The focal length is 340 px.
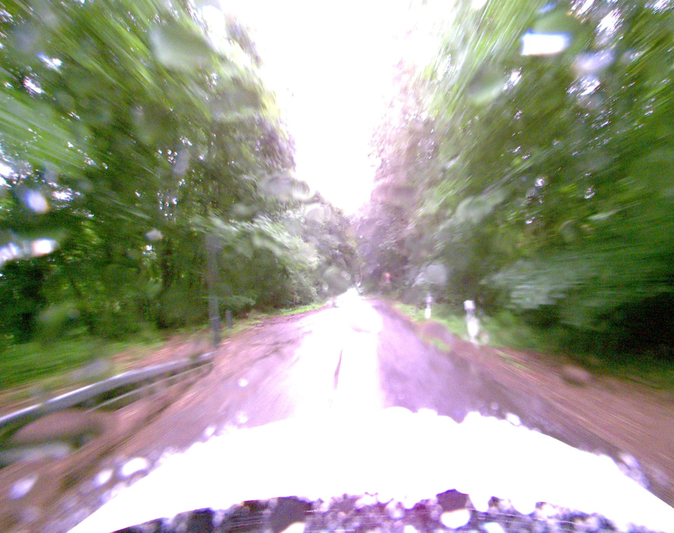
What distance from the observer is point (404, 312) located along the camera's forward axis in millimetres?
20642

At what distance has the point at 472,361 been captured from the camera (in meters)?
6.43

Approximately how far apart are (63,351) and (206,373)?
3.36 m

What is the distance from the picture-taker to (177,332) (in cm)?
1564

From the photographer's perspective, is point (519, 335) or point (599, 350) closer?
point (599, 350)

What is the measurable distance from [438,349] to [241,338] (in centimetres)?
704

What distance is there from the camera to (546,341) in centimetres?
722

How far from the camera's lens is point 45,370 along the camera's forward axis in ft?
23.2

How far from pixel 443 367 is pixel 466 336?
12.2ft

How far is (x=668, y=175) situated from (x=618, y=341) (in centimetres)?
493

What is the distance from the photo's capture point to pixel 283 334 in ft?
41.5

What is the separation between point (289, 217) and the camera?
25.4 metres

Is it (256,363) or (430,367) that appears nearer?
(430,367)

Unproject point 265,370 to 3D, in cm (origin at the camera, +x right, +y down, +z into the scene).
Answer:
(-136, 203, 666)

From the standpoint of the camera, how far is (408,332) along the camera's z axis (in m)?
11.2

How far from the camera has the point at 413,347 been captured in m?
8.32

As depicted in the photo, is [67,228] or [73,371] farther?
[67,228]

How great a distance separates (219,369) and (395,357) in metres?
3.65

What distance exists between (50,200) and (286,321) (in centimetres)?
1061

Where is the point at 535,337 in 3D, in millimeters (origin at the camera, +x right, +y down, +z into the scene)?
(5398, 1892, 8452)

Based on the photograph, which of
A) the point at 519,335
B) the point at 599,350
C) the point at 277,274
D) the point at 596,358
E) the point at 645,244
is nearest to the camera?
the point at 645,244

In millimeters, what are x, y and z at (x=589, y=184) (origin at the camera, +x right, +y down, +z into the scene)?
(4672, -1493, 5808)

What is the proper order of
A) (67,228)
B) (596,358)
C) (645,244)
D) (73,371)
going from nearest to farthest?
(645,244) < (596,358) < (73,371) < (67,228)
